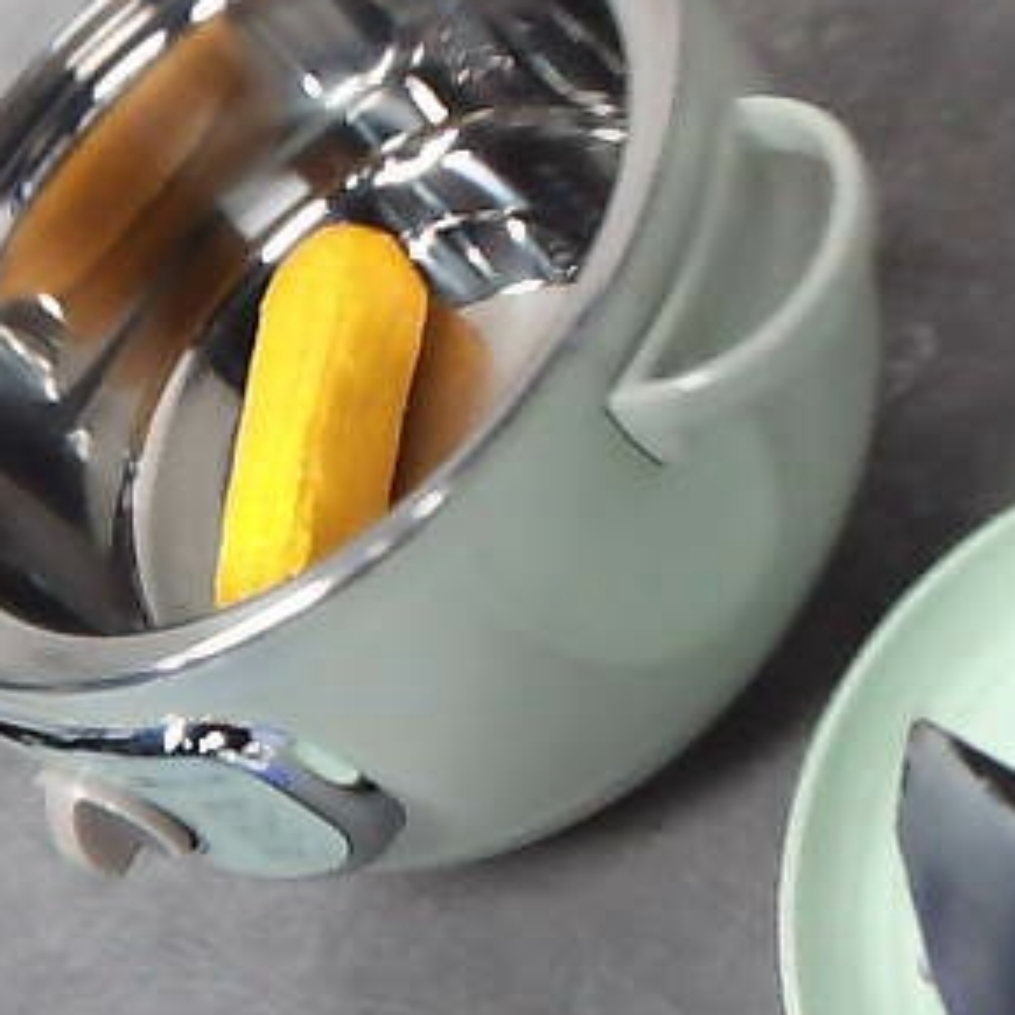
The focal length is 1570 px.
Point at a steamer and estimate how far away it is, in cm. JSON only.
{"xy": [453, 572], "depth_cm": 29.7}
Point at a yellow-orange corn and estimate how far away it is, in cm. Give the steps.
Position in the image: (320, 414)
Edges: (243, 405), (401, 436)
Span in the image = √((401 - 243)² + (436 - 405)²) = 161 px
True span ≈ 4.1 cm
Distance from the camera = focal length × true span / span in the image = 1570 × 4.1 / 161 = 40.0 cm
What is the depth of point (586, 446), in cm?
29.6
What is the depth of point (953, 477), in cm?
38.5
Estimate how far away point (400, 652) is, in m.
0.305
